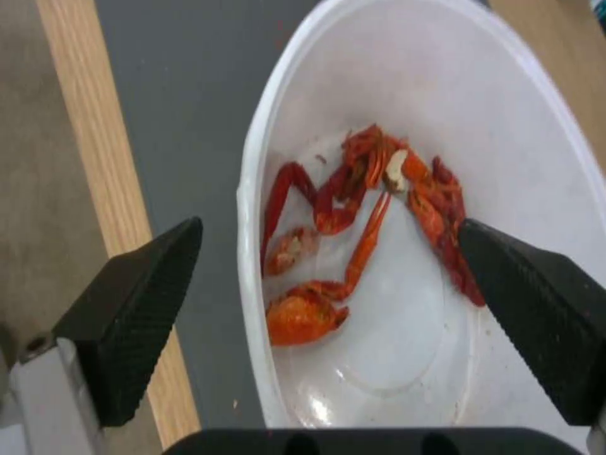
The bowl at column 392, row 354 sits 22 cm from the camera.
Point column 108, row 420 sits 7 cm from the camera.
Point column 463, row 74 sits 21 cm from the camera.
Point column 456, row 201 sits 23 cm from the camera.
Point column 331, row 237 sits 21 cm from the camera.
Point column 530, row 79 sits 20 cm from the camera.
